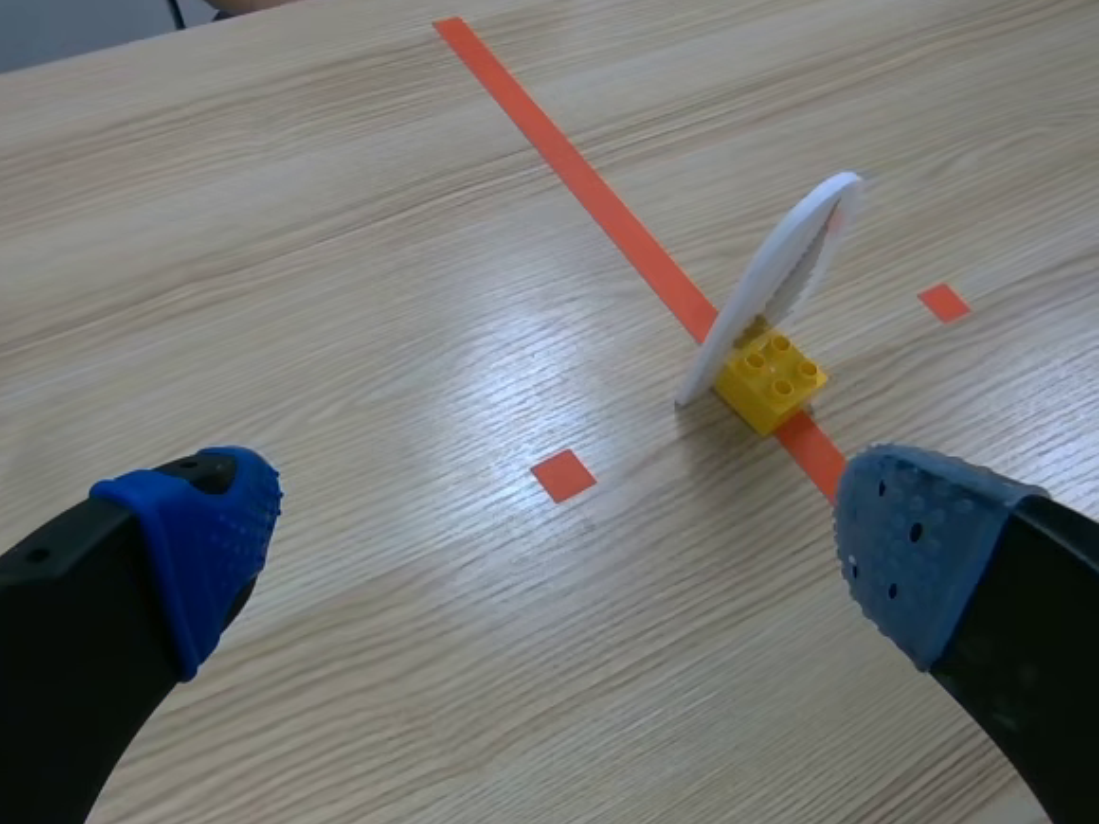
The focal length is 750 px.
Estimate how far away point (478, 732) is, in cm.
25.5
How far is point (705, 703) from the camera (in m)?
0.262
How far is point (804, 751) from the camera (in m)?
0.254
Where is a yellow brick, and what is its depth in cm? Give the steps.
Pixel: (768, 381)
Endpoints: (733, 347), (798, 409)
Apparent size = √((798 - 733)² + (409 - 347)²) = 90 px
Physical size ≈ 3.6 cm
Distance from the camera = focal length × physical size / apparent size = 750 × 3.6 / 90 = 30.0 cm
